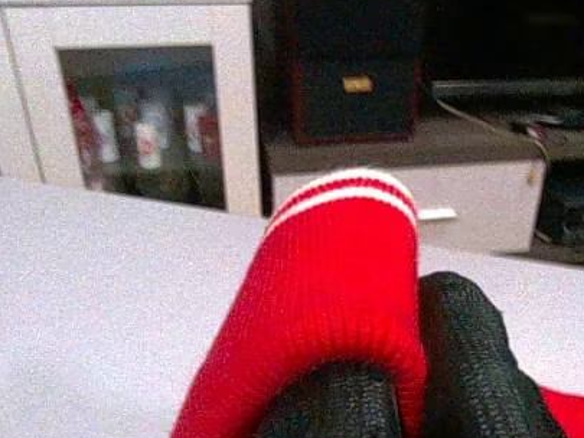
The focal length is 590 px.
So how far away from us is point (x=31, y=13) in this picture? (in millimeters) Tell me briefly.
930 mm.
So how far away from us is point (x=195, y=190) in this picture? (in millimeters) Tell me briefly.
1108 mm.
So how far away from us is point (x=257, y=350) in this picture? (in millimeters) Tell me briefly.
65 mm.
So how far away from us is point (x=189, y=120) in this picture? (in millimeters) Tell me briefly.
1056 mm.
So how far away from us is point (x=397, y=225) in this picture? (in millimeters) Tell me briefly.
87 mm.
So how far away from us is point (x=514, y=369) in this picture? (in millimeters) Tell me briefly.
66 mm.
